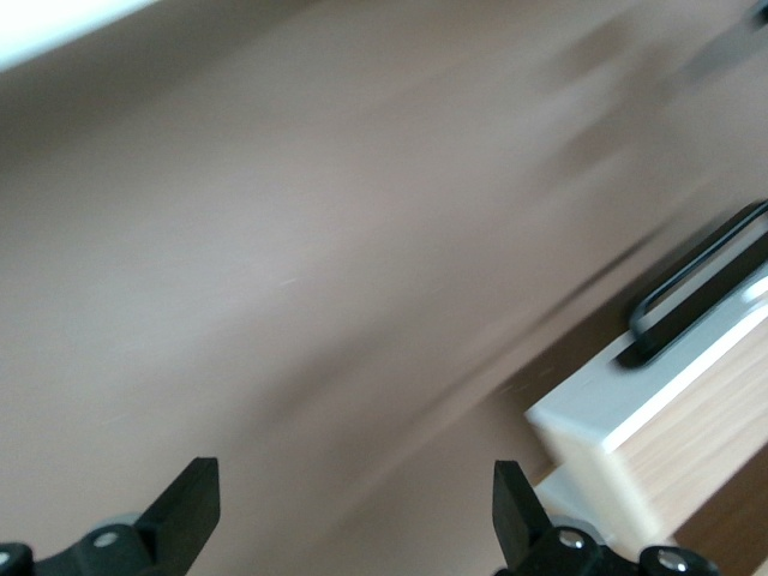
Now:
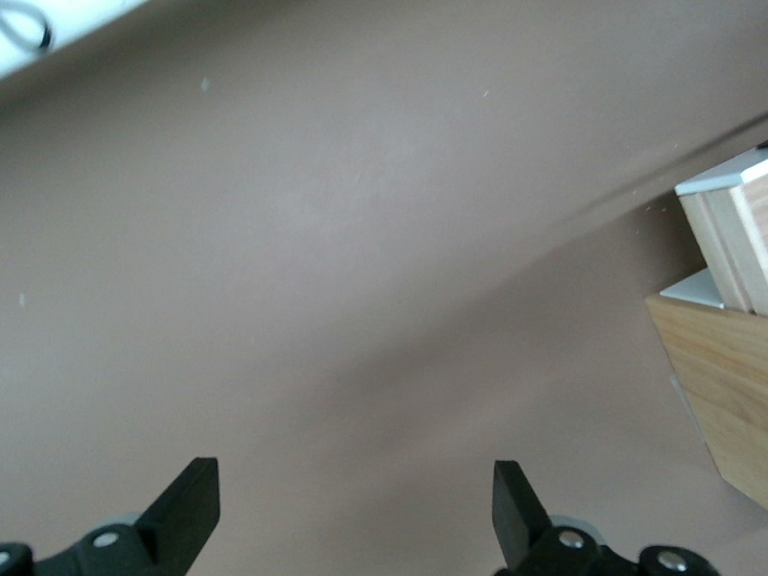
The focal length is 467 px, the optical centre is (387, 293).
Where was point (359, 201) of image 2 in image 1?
[136, 453]
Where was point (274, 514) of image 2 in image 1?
out of view
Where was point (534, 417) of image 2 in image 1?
out of view
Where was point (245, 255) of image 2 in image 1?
out of view
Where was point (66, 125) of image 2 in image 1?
out of view
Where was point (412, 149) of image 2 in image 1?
[205, 372]
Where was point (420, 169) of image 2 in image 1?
[220, 397]
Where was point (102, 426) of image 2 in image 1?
out of view
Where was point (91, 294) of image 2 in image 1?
out of view
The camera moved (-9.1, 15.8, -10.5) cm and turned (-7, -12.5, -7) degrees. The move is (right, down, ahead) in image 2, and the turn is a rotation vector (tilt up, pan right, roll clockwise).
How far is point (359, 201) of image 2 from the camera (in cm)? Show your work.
In image 1: (136, 453)
Lens distortion: small
Corrected for the turn = (136, 453) rotated by (7, 12.5, 7) degrees = (248, 359)
Shift in y = 359 - 201 = 158 px
Pixels from centre = 359 - 293 = 66 px
Depth = (focal length · move down - pixels from centre · move ahead) / shift = (467 · 15.8 - 66 · (-10.5)) / 158 = (7378.6 - (-693)) / 158 = 8071.6 / 158 = 51.1 cm
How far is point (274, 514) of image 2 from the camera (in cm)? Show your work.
In image 1: out of view, so can't triangulate
Depth by eye ≈ 55.6 cm
